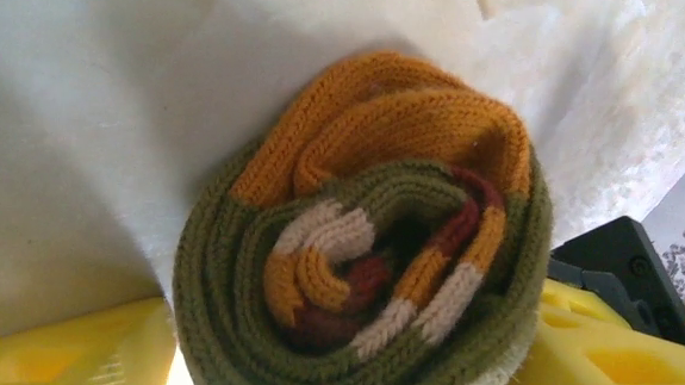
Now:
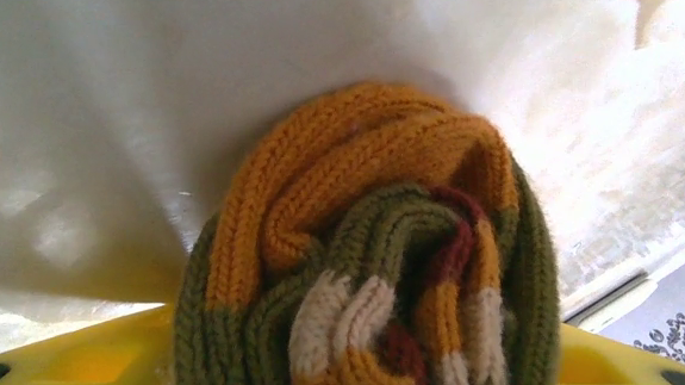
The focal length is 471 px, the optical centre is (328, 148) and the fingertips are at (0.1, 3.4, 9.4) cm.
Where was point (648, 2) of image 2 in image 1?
out of view
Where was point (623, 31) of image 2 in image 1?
[464, 2]
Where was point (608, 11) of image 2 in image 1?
out of view
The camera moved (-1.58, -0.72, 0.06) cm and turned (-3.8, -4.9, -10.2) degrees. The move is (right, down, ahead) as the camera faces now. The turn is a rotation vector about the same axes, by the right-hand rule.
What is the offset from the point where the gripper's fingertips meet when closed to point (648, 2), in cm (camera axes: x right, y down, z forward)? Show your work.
In image 1: out of view, so can't triangulate
Estimated depth ≈ 8.5 cm
Right of the camera = (x - centre x) * depth / focal length = (648 - 328) * 8.5 / 471 = 5.8 cm
Down from the camera = (y - centre y) * depth / focal length = (2 - 148) * 8.5 / 471 = -2.6 cm
Offset = (right, down, depth) - fingertips = (5.8, -2.6, 8.5) - (0.1, 3.4, 9.4) = (5.7, -6.0, -0.9) cm
Would closing now pinch that exact spot? no
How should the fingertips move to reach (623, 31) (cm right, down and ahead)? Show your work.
In image 1: (464, 2)
Lens distortion: small
Without the rotation = (464, 2) rotated by (3.8, 4.9, 10.2) degrees = (540, -6)
Disparity in x = 540 - 623 = -83 px
Pixels from centre = 540 - 328 = 212 px
Depth = (focal length * move right - pixels from centre * move ahead) / disparity = (471 * (-1.58) - 212 * 0.06) / (-83) = (-744.18 - 12.72) / (-83) = -756.9 / (-83) = 9.1 cm
Right of the camera = (x - centre x) * depth / focal length = (623 - 328) * 9.1 / 471 = 5.7 cm
Down from the camera = (y - centre y) * depth / focal length = (31 - 148) * 9.1 / 471 = -2.3 cm
Offset = (right, down, depth) - fingertips = (5.7, -2.3, 9.1) - (0.1, 3.4, 9.4) = (5.6, -5.7, -0.3) cm
Would closing now pinch that exact spot? no
